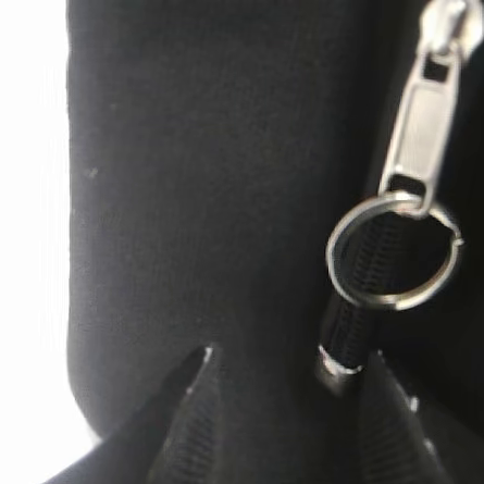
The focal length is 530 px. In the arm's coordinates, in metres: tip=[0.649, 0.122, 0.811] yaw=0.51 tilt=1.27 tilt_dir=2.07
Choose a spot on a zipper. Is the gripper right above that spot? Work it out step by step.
Zipper: at (396, 235)
Spot straight below the gripper: (293, 414)
Offset right in the picture: about 0.019 m
Offset up in the picture: about 0.009 m
Picture right, in the arm's axes = (cos(yaw), sin(yaw)) = (cos(0.51), sin(0.51)) = (0.873, 0.488)
Picture up, in the arm's axes = (-sin(yaw), cos(yaw)) = (-0.488, 0.873)
Move = offset right * picture right + offset up * picture up = 0.019 * (0.873, 0.488) + 0.009 * (-0.488, 0.873) = (0.012, 0.017) m
Goal = tip + move = (0.649, 0.122) + (0.012, 0.017) = (0.661, 0.139) m
Length of the move = sqrt(0.012^2 + 0.017^2) = 0.021 m
Lined up (within 0.02 m)? 0.021 >= 0.02, so no
